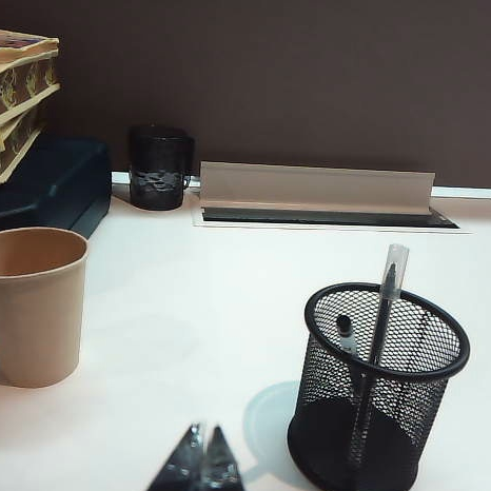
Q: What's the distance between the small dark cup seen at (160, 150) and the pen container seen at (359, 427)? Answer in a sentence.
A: The straight-line distance between the small dark cup seen at (160, 150) and the pen container seen at (359, 427) is 46.3 centimetres.
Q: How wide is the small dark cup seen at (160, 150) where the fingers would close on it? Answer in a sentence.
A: Width-wise, the small dark cup seen at (160, 150) comes in at 8.2 centimetres.
